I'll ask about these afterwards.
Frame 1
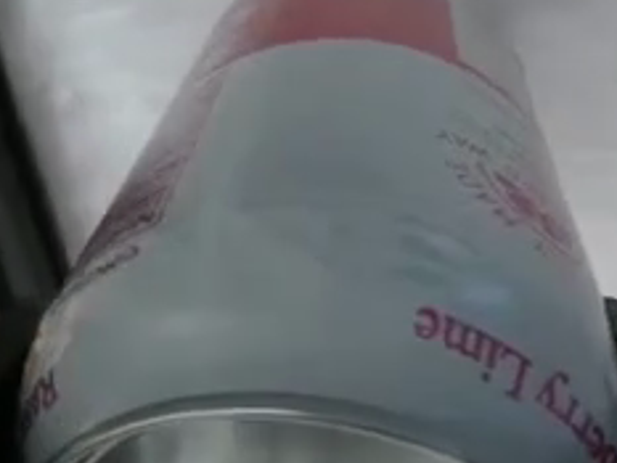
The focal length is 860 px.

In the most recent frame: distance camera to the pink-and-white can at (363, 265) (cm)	7.5
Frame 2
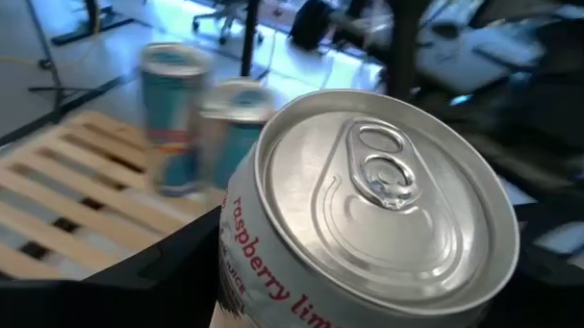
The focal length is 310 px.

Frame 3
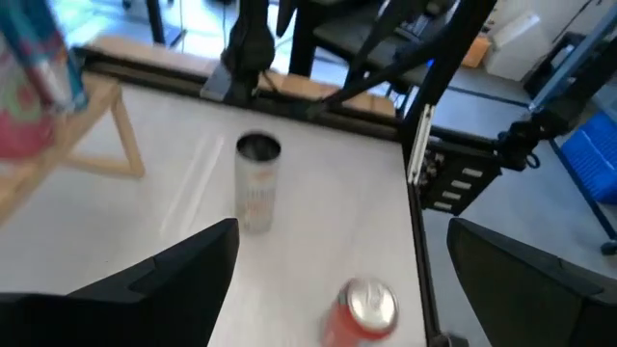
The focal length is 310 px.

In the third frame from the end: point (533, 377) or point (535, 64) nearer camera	point (533, 377)
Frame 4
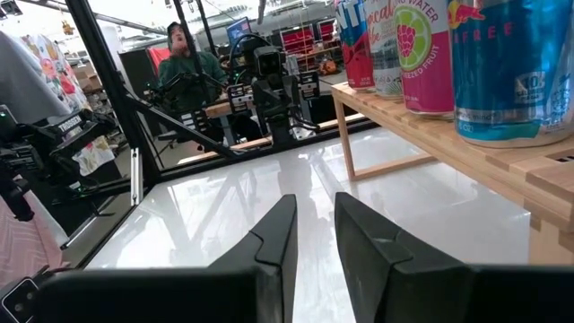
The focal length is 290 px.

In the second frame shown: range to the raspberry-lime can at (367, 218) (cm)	6.5
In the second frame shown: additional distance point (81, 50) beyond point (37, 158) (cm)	193.4
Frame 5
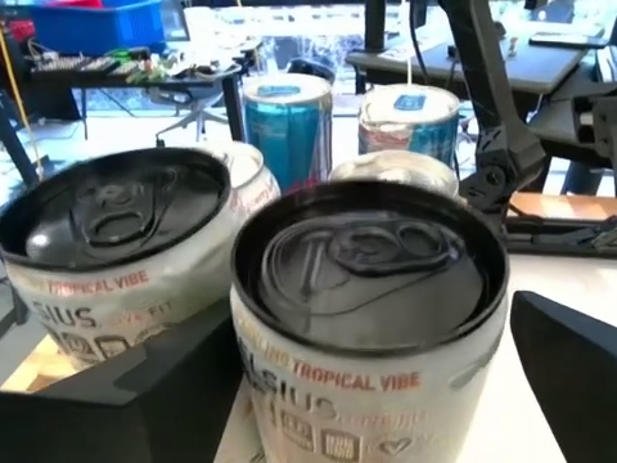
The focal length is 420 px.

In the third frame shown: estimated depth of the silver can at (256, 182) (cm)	38.6
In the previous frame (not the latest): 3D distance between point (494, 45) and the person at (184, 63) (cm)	236.4
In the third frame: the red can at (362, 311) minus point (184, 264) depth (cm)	23.3
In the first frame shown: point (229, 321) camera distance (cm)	7.1
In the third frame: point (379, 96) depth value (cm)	78.1
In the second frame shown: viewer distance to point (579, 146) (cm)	24.9
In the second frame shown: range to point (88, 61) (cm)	216.5
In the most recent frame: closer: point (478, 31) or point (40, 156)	point (478, 31)
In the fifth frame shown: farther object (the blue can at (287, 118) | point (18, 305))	point (18, 305)
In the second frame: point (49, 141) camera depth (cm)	31.8
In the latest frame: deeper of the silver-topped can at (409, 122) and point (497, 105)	point (497, 105)
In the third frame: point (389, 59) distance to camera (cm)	79.7
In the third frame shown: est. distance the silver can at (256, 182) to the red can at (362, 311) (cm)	18.9
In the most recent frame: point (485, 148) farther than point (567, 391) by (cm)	43.9
